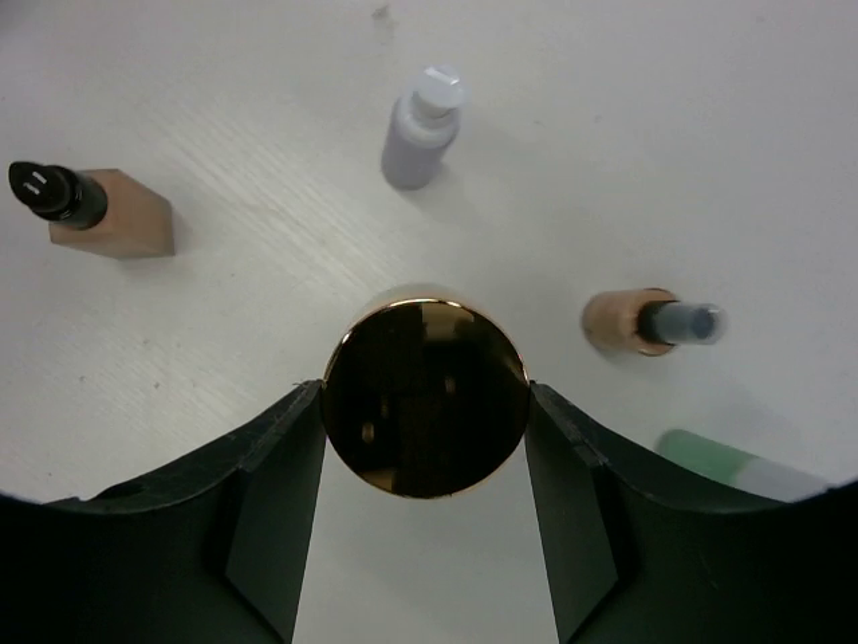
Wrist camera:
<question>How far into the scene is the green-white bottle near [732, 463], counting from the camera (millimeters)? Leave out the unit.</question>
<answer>265</answer>
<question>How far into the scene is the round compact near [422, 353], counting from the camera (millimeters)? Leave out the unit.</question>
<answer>135</answer>
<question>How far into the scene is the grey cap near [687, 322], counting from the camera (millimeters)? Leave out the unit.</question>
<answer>234</answer>
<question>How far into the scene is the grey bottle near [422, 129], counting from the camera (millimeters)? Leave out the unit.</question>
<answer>219</answer>
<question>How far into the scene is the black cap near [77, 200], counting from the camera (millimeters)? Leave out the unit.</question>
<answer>203</answer>
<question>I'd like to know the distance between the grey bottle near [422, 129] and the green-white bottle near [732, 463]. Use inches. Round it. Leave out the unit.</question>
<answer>9</answer>
